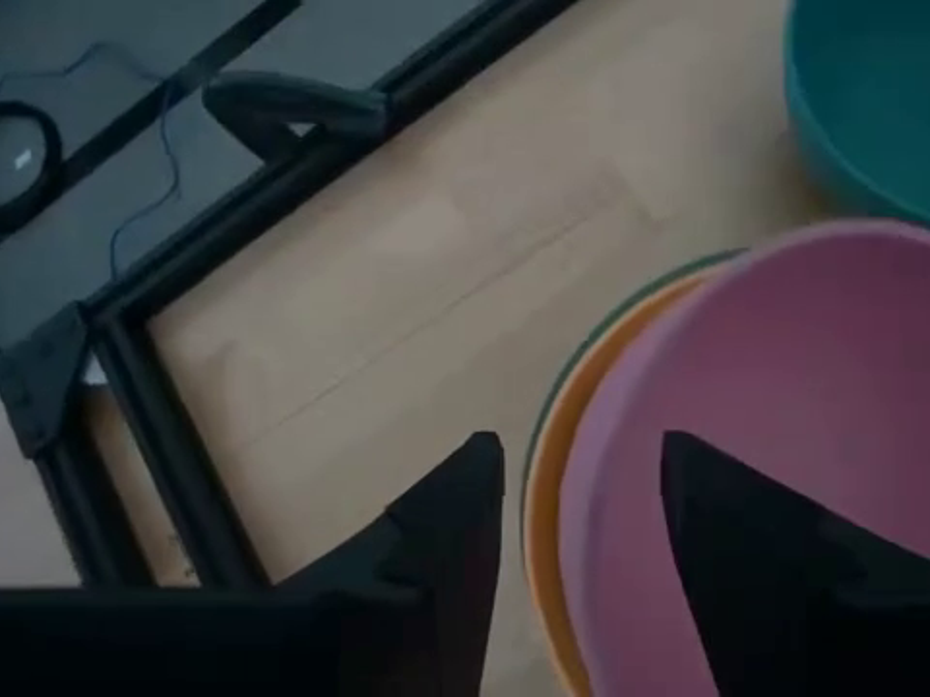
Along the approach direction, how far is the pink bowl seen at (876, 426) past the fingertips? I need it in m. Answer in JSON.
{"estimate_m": 0.070}
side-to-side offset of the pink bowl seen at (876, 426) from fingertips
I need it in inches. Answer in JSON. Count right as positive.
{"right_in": 3.6}
